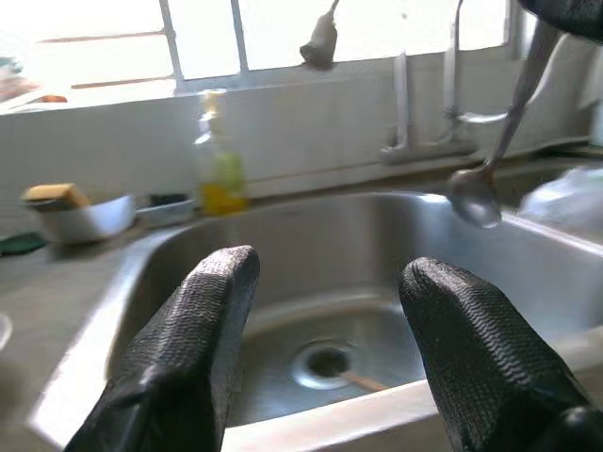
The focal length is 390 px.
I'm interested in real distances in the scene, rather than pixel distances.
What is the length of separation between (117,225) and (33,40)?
0.487m

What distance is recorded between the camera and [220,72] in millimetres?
688

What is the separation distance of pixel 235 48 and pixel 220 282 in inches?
26.85

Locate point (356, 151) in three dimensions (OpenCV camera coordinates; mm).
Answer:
(96, -134, 690)

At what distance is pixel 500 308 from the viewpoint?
7.0cm

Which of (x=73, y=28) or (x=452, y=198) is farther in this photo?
(x=73, y=28)

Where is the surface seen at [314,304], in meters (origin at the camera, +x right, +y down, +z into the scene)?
(0.019, 0.136, 0.661)

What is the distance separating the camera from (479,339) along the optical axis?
2.62 inches

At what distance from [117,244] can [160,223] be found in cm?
7.0

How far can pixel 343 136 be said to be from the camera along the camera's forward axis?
2.221ft

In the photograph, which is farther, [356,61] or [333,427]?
[356,61]

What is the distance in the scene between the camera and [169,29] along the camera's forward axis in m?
0.652

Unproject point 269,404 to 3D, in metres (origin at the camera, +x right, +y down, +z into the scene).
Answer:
(-0.042, 0.227, 0.484)

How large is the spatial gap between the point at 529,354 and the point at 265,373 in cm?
52.0

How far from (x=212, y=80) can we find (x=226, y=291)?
0.689 meters

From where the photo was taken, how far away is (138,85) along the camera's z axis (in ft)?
2.406

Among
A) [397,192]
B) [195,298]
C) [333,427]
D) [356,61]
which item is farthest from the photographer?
[356,61]

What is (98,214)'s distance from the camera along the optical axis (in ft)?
1.669

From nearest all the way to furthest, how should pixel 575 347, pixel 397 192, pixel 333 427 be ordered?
1. pixel 333 427
2. pixel 575 347
3. pixel 397 192

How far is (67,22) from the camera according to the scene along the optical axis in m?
0.732

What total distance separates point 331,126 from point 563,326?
449 millimetres

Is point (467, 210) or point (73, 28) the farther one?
point (73, 28)

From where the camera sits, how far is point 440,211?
559 mm
